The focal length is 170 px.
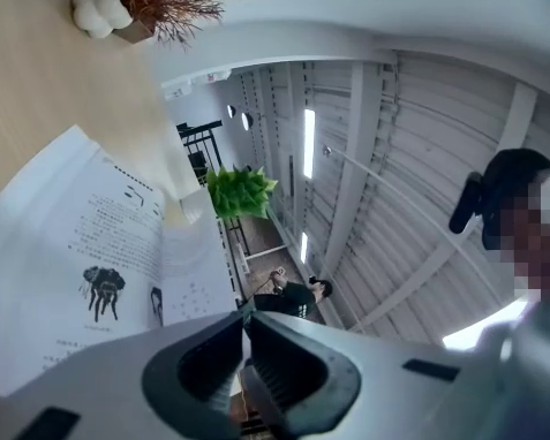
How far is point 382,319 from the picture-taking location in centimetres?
291.8

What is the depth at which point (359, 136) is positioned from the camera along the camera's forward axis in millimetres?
2007

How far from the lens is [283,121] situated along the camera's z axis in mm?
4245

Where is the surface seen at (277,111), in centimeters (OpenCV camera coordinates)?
(12.2, -300.6, 440.0)

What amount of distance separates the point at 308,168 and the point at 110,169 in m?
3.078

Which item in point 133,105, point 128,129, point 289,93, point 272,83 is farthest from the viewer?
point 272,83

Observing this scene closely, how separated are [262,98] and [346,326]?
6.362 m

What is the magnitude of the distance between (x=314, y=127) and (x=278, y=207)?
2.635 metres

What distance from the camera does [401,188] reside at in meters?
2.030

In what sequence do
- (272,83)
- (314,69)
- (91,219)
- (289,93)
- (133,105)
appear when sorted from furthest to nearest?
(272,83), (289,93), (314,69), (133,105), (91,219)

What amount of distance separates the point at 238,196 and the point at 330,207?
3.489 m

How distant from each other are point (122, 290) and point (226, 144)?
5235 millimetres

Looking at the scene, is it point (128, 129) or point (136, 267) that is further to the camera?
point (128, 129)

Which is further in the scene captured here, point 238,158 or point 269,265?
point 238,158

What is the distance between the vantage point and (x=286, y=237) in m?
4.586

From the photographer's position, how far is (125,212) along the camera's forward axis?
147mm

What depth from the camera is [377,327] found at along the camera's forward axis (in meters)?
3.075

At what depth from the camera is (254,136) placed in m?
4.907

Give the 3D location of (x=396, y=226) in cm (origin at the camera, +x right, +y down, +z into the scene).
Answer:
(174.9, 7.9, 230.0)

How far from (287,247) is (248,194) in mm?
4135

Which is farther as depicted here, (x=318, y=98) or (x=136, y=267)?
(x=318, y=98)

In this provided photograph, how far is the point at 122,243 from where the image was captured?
12.6 centimetres

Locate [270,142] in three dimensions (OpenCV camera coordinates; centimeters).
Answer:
(-9.9, -221.6, 473.9)
